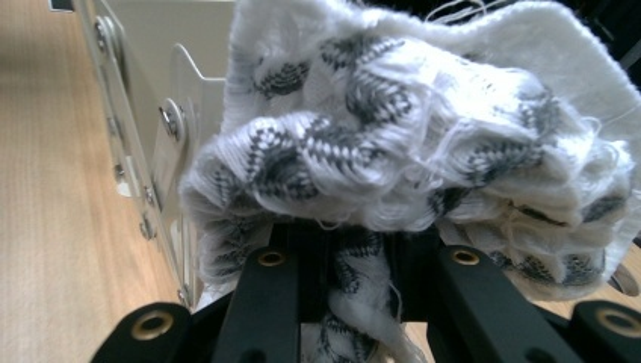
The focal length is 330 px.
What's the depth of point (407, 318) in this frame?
Looks like 7.8 cm.
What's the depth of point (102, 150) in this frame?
Looks like 25.7 cm.
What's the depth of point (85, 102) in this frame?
Looks like 28.6 cm.
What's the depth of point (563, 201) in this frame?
Looks like 6.9 cm.
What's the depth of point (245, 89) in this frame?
Looks like 6.9 cm.
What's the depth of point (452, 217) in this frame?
Looks like 7.9 cm.
